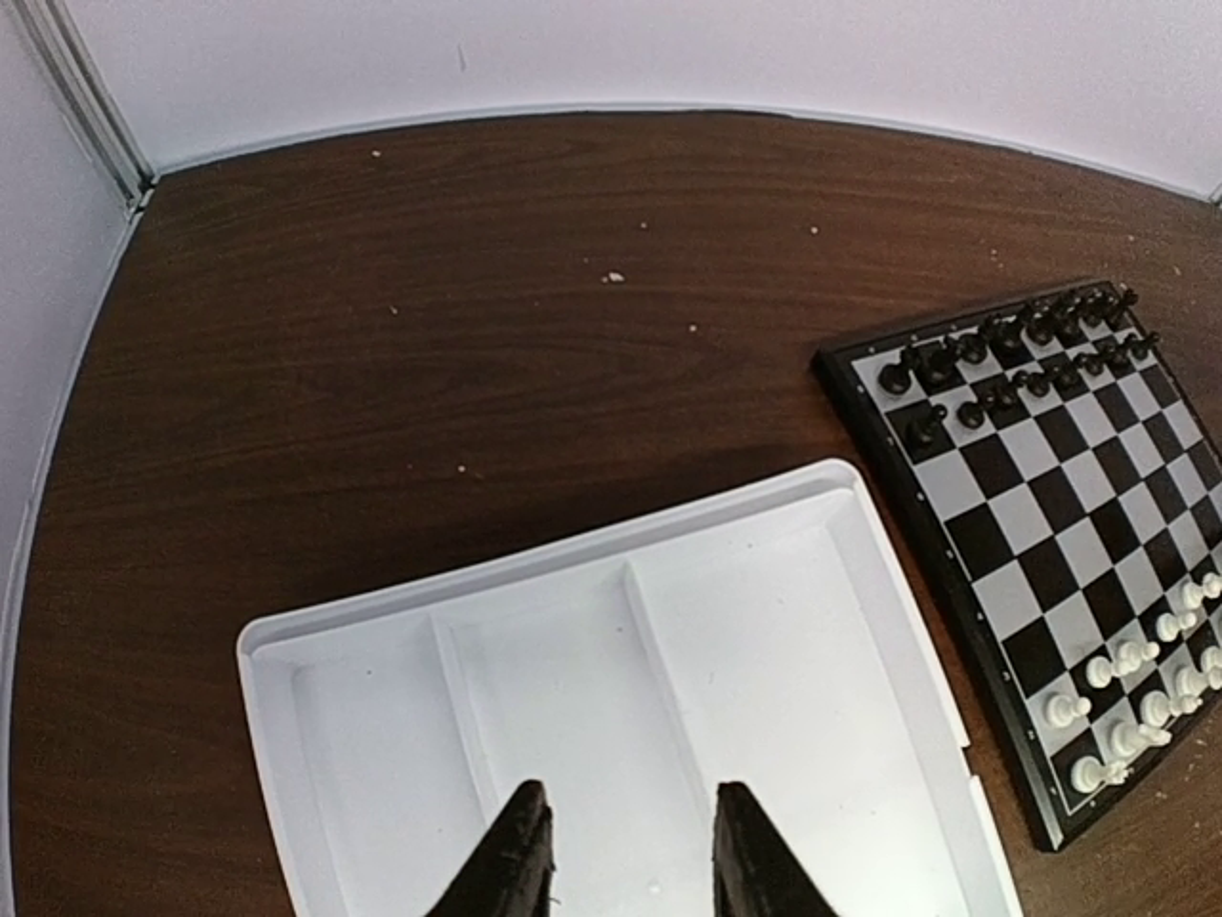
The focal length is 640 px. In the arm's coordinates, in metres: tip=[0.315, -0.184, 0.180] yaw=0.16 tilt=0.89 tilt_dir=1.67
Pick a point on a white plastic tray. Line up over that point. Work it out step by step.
White plastic tray: at (638, 663)
Going straight down, the gripper lands at: (604, 790)
Offset right in the picture ≈ 0.014 m
Offset up in the picture ≈ 0.054 m
Picture right, in the arm's axes = (cos(yaw), sin(yaw)) = (cos(0.16), sin(0.16)) = (0.987, 0.159)
Picture up, in the arm's axes = (-sin(yaw), cos(yaw)) = (-0.159, 0.987)
Move = offset right × picture right + offset up × picture up = 0.014 × (0.987, 0.159) + 0.054 × (-0.159, 0.987) = (0.005, 0.056) m
New position = tip + move = (0.315, -0.184) + (0.005, 0.056) = (0.320, -0.128) m
Distance to move = √(0.005² + 0.056²) = 0.056 m
Already lined up (within 0.02 m)? 0.056 ≥ 0.02, so no
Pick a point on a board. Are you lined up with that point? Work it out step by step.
Board: at (1062, 520)
Going straight down, the gripper lands at: (604, 790)
Offset right in the picture ≈ 0.240 m
Offset up in the picture ≈ 0.116 m
Picture right, in the arm's axes = (cos(yaw), sin(yaw)) = (cos(0.16), sin(0.16)) = (0.987, 0.159)
Picture up, in the arm's axes = (-sin(yaw), cos(yaw)) = (-0.159, 0.987)
Move = offset right × picture right + offset up × picture up = 0.240 × (0.987, 0.159) + 0.116 × (-0.159, 0.987) = (0.218, 0.153) m
New position = tip + move = (0.315, -0.184) + (0.218, 0.153) = (0.533, -0.031) m
Distance to move = √(0.218² + 0.153²) = 0.266 m
Lined up (within 0.02 m)? 0.266 ≥ 0.02, so no
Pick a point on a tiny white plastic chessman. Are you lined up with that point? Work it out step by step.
Tiny white plastic chessman: at (1089, 774)
Going straight down, the gripper lands at: (604, 790)
Offset right in the picture ≈ 0.228 m
Offset up in the picture ≈ -0.017 m, after correcting for the viewing angle (in raw pixels, the point is above the landing spot)
Picture right, in the arm's axes = (cos(yaw), sin(yaw)) = (cos(0.16), sin(0.16)) = (0.987, 0.159)
Picture up, in the arm's axes = (-sin(yaw), cos(yaw)) = (-0.159, 0.987)
Move = offset right × picture right + offset up × picture up = 0.228 × (0.987, 0.159) + (-0.017) × (-0.159, 0.987) = (0.228, 0.019) m
New position = tip + move = (0.315, -0.184) + (0.228, 0.019) = (0.543, -0.165) m
Distance to move = √(0.228² + 0.019²) = 0.229 m
Lined up (within 0.02 m)? 0.229 ≥ 0.02, so no
